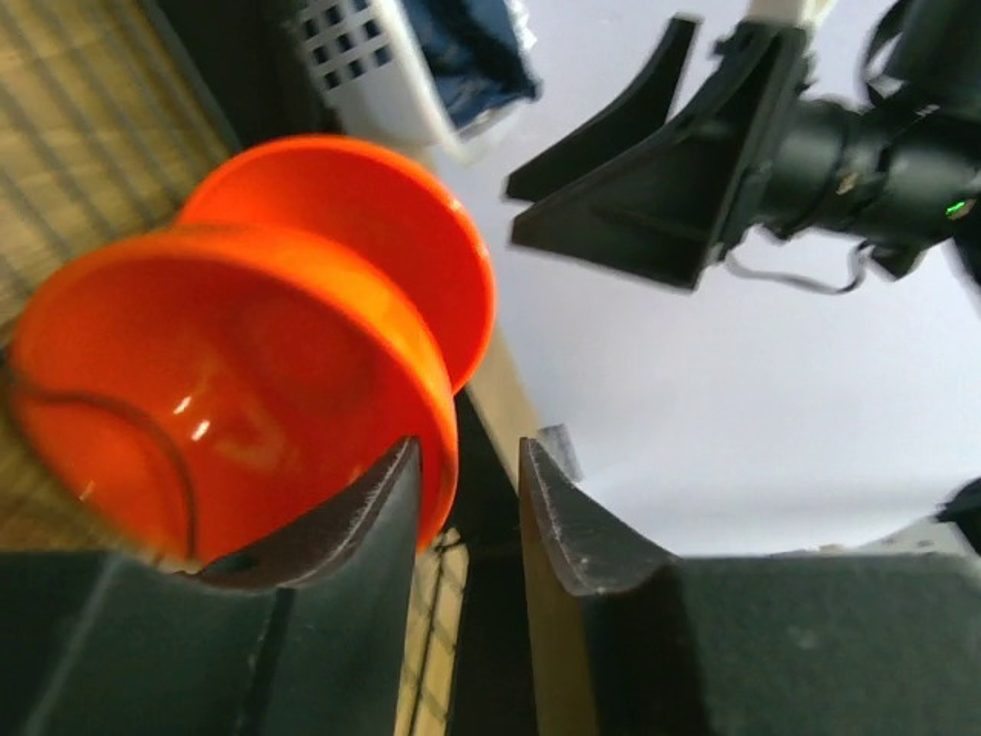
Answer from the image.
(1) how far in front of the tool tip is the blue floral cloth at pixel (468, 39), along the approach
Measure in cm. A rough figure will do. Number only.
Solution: 31
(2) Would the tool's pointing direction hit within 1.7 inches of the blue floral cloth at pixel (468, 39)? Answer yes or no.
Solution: yes
